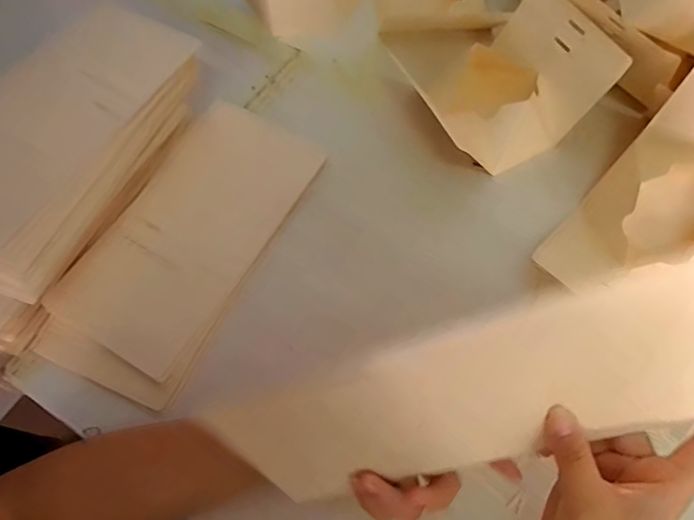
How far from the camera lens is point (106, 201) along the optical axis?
39.8cm

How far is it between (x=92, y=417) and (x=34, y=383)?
60 mm

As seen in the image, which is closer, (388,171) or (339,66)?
(388,171)

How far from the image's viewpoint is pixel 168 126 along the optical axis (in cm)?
44.1

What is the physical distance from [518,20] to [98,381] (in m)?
0.504

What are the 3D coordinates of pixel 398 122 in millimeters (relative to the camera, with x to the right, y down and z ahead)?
(53, -140, 494)

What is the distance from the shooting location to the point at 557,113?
45.8 cm

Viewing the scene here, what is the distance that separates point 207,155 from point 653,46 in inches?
15.41

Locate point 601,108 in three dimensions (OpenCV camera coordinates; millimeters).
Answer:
(250, -149, 477)

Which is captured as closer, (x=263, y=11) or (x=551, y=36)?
(x=551, y=36)

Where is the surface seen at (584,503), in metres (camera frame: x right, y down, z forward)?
(0.126, 0.130, 0.251)

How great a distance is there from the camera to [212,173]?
44.7 cm

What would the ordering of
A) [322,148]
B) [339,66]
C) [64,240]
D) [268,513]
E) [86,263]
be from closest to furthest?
1. [268,513]
2. [64,240]
3. [86,263]
4. [322,148]
5. [339,66]

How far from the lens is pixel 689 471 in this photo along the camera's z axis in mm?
251

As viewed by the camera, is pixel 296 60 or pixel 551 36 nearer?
pixel 551 36

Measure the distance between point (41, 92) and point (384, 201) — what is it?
305 mm

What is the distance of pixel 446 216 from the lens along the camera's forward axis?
462mm

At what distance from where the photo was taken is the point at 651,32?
40.1 centimetres

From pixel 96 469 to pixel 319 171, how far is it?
30.1 centimetres

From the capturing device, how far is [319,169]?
0.459m

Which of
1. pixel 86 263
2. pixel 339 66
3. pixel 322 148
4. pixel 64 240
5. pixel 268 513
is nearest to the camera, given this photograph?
pixel 268 513

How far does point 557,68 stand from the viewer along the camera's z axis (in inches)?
17.90

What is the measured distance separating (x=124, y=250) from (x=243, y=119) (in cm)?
16.6
